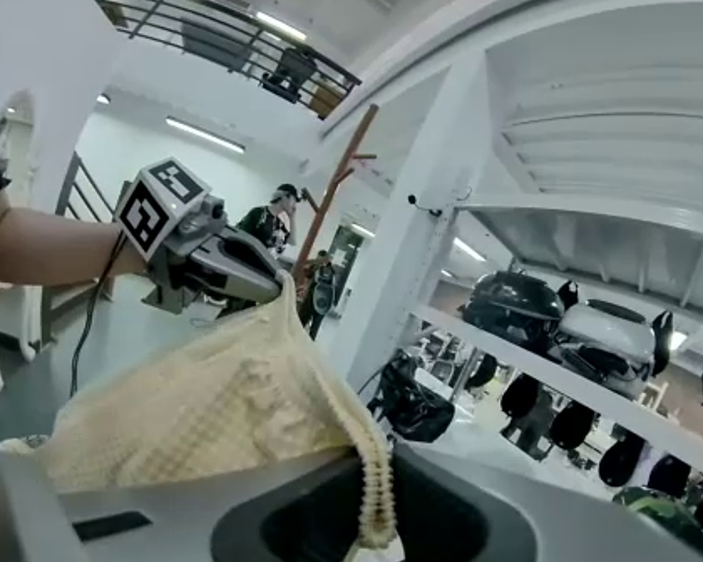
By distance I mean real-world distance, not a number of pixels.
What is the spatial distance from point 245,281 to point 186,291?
88mm

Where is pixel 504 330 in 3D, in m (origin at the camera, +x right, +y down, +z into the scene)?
(0.438, 0.133, 0.638)

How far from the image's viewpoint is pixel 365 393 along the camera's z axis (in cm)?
92.3

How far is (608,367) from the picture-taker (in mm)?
377

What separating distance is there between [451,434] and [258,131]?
4064 millimetres

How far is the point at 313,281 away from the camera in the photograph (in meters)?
4.00

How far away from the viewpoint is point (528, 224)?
29.20 inches

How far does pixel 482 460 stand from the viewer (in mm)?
684

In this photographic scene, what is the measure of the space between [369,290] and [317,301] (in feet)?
10.09

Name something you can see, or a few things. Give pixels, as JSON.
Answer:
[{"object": "shorts", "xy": [205, 410]}]

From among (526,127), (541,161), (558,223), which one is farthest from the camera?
(541,161)

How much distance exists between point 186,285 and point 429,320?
709mm

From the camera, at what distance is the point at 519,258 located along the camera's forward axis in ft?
3.81

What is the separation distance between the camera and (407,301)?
0.93 meters

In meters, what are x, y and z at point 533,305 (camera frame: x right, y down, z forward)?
(0.530, 0.057, 0.631)

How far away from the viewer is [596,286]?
2.649 ft

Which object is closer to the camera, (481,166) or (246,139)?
(481,166)

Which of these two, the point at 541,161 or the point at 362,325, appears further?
the point at 541,161
